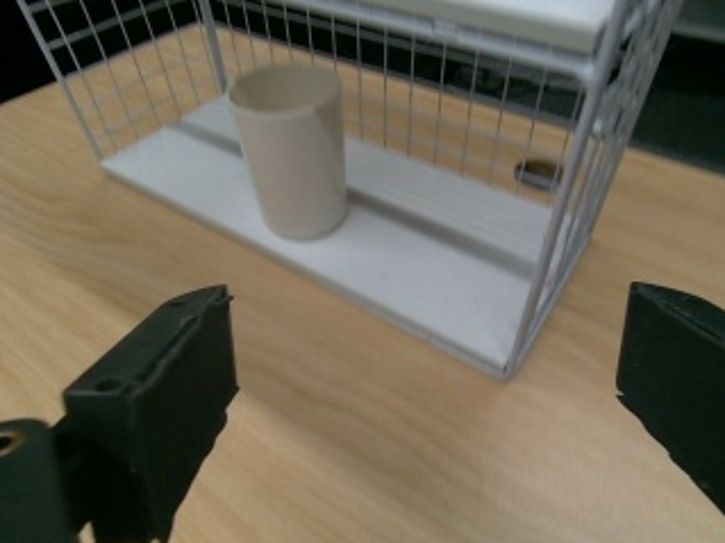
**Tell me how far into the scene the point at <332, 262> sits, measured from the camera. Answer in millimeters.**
349 millimeters

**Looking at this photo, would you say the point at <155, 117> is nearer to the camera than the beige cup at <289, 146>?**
no

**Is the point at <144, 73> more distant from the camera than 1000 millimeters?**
no

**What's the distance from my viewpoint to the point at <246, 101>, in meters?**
0.330 meters

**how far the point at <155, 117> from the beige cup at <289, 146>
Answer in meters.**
0.300 meters

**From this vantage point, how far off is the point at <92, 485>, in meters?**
0.065 meters

